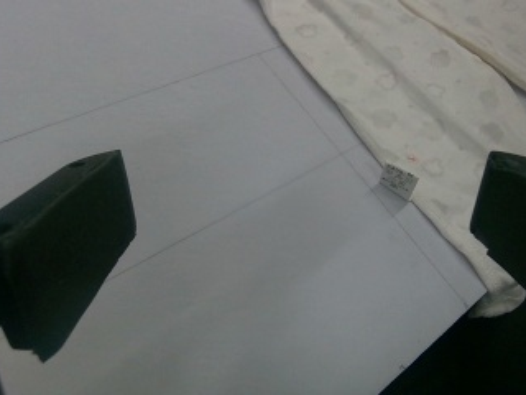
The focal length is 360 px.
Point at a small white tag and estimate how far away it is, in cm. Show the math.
Pixel: (396, 178)
Endpoints: (381, 173), (413, 189)
Apparent span = √((413 - 381)² + (189 - 173)²) = 36 px
True span ≈ 2.0 cm
Distance = focal length · true span / apparent span = 360 · 2.0 / 36 = 20.0 cm
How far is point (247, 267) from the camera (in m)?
0.173
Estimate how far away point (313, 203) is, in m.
0.196
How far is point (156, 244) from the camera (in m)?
0.171
